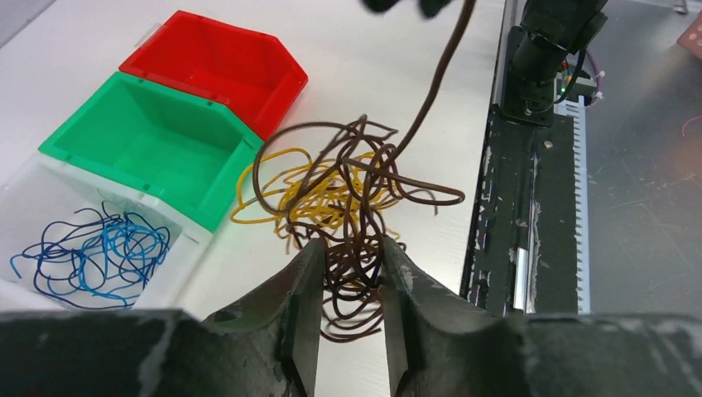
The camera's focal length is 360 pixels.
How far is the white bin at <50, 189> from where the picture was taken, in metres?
0.357 metres
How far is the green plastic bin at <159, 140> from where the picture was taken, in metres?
0.449 metres
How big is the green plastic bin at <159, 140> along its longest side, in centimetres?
17.7 centimetres
